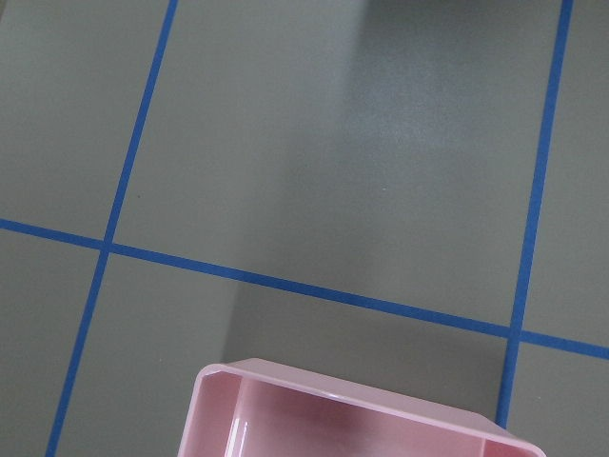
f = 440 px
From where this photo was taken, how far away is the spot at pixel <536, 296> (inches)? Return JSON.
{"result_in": 15.7}
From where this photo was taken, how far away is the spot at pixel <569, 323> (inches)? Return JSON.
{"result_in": 15.4}
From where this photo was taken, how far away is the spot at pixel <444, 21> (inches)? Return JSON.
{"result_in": 17.5}
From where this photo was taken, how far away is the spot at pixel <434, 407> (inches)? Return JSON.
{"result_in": 14.5}
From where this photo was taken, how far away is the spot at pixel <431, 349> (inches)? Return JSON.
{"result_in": 15.9}
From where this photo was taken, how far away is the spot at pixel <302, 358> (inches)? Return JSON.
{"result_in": 16.4}
